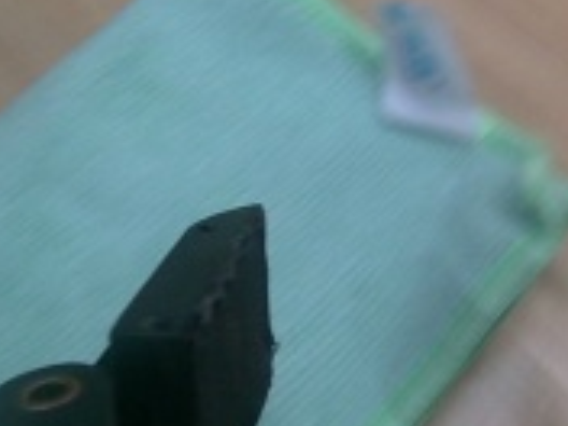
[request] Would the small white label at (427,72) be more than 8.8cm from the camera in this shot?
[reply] yes
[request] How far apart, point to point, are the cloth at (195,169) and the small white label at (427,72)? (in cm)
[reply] Around 6.3cm.
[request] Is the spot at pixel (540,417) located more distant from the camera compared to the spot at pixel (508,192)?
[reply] no
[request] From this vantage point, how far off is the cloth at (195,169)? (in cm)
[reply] It's about 17.4cm away.
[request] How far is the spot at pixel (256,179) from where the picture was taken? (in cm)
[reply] I'd say 17.0cm.
